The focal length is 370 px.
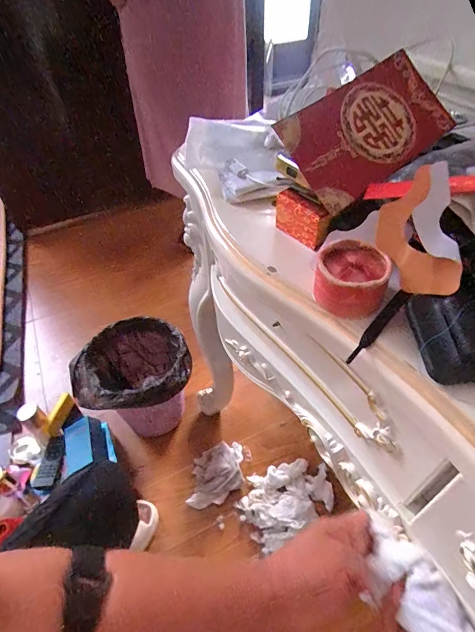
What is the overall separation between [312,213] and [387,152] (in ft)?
0.300

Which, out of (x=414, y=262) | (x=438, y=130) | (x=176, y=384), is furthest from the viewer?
(x=176, y=384)

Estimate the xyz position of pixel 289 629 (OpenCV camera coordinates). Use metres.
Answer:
(0.037, 0.227, 0.270)

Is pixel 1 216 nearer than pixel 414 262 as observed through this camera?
No

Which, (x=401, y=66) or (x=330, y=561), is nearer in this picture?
(x=330, y=561)

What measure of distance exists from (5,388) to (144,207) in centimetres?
79.0

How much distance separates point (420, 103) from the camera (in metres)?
0.347

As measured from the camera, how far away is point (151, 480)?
942mm

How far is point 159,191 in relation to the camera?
1452mm

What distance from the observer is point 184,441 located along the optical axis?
101.7 cm

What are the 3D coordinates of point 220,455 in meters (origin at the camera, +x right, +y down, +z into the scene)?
(-0.044, 0.359, 0.958)

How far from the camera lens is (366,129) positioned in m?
0.332

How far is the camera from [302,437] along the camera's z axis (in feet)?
3.233

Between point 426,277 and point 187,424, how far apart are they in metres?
0.872

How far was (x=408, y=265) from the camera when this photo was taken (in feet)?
0.899

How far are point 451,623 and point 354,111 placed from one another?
42.4 centimetres

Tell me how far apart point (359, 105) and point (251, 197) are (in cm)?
13.5

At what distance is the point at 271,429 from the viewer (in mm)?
1019

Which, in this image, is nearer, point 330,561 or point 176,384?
point 330,561

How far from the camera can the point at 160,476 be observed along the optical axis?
0.950 m

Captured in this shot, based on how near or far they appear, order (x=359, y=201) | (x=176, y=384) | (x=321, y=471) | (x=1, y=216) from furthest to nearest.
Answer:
(x=1, y=216), (x=321, y=471), (x=176, y=384), (x=359, y=201)

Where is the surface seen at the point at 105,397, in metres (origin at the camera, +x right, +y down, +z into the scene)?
(-0.290, 0.179, 0.823)

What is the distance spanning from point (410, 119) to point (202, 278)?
0.396 metres
